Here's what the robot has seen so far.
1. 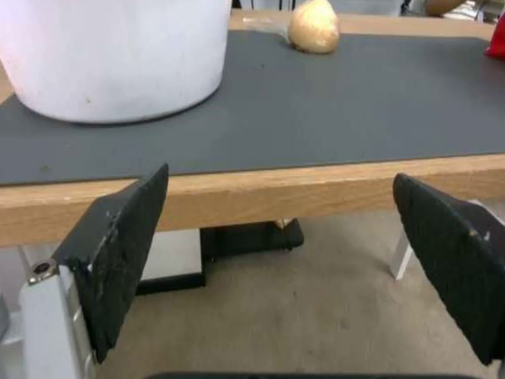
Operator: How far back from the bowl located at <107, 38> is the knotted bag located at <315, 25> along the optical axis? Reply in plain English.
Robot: The distance from the camera to the knotted bag located at <315, 25> exceeds that to the bowl located at <107, 38> by 0.218 meters.
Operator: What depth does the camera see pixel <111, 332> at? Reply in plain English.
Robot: Seen from the camera, pixel <111, 332> lies at a depth of 0.087 meters.
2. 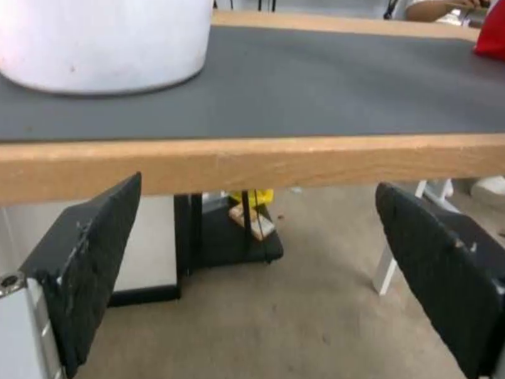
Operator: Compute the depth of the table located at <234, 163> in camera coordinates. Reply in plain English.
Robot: From the lens, the table located at <234, 163> is about 0.218 meters away.
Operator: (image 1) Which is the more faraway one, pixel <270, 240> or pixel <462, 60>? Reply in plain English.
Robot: As for pixel <270, 240> and pixel <462, 60>, the farther away is pixel <270, 240>.
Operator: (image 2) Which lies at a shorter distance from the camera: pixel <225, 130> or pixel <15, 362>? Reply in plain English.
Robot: Of pixel <225, 130> and pixel <15, 362>, the camera is closer to pixel <15, 362>.
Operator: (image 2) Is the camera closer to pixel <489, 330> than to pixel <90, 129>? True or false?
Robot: true
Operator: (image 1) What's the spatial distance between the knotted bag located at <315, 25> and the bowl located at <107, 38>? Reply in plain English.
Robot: In the real scene, the knotted bag located at <315, 25> and the bowl located at <107, 38> are separated by 0.311 meters, point to point.
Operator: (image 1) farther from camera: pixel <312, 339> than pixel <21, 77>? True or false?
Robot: true
